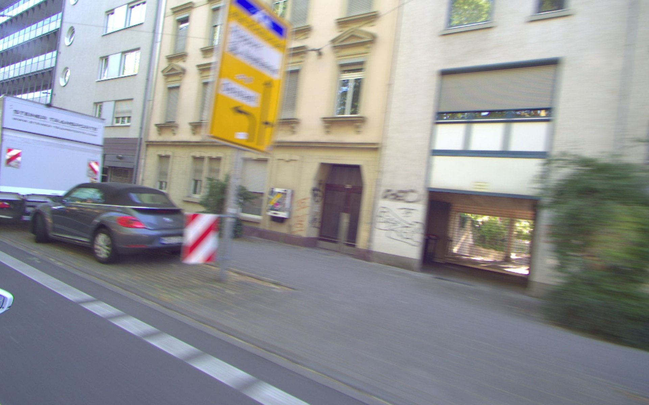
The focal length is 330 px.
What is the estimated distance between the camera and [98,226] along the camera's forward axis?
641 cm

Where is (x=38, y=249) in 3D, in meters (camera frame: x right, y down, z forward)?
(-5.93, 0.75, 6.88)

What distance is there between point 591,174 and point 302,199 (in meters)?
8.26

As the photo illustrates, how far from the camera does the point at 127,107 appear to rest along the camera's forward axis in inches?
739

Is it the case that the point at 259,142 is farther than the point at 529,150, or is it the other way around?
the point at 529,150

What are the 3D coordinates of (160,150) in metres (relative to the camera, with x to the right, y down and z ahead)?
(-8.38, -3.00, 16.85)

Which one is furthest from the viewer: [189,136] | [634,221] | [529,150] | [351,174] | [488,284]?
[189,136]

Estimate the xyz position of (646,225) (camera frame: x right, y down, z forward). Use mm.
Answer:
(5299, 223, 5517)

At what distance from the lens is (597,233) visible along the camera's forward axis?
19.4 feet

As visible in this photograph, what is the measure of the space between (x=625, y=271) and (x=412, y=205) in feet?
16.2

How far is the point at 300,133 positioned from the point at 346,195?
2.82 meters

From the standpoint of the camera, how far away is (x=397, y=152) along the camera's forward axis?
10340mm

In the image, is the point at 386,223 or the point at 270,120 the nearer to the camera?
the point at 270,120

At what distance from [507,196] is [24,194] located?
12.1 meters

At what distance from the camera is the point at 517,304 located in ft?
23.5

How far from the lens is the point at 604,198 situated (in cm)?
576

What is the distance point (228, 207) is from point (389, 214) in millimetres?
5885

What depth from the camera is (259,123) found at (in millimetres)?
5994

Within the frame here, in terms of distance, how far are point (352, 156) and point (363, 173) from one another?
75cm

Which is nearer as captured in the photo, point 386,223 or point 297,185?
point 386,223

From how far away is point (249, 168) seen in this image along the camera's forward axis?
13830 millimetres

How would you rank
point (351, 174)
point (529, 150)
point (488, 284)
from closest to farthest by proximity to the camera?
point (529, 150) → point (488, 284) → point (351, 174)

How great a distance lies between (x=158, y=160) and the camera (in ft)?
55.6
